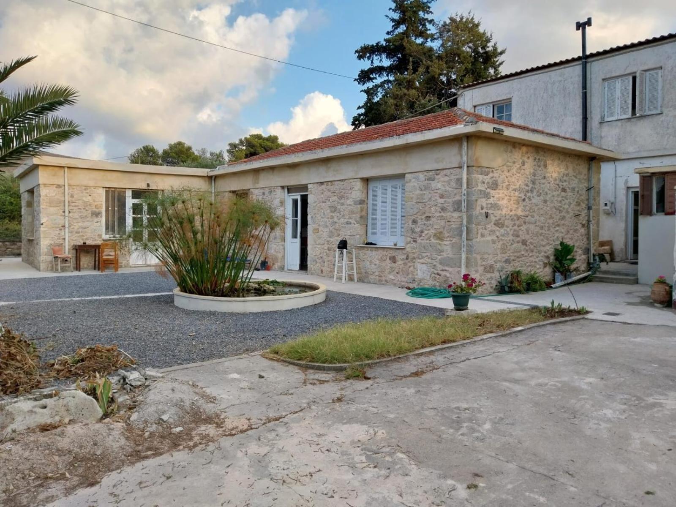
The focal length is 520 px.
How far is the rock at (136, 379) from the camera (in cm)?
459.4
